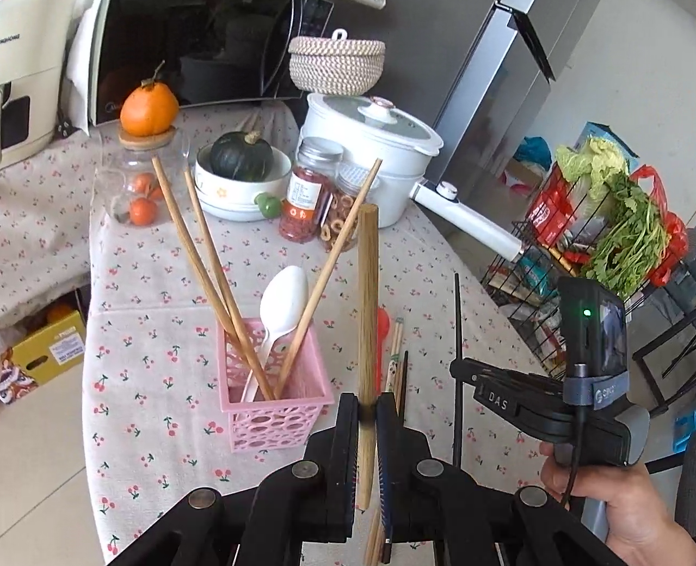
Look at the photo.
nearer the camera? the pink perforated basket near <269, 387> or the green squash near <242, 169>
pink perforated basket

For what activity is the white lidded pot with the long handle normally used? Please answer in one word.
Cooking

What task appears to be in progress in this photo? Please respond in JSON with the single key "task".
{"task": "sorting chopsticks and utensils into a pink holder"}

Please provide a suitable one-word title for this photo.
Kitchenware

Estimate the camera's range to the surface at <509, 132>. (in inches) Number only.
39.3

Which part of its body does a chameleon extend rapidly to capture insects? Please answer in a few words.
Its long, sticky tongue

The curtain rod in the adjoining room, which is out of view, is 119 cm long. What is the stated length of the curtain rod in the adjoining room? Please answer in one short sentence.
The curtain rod is 119 cm long.

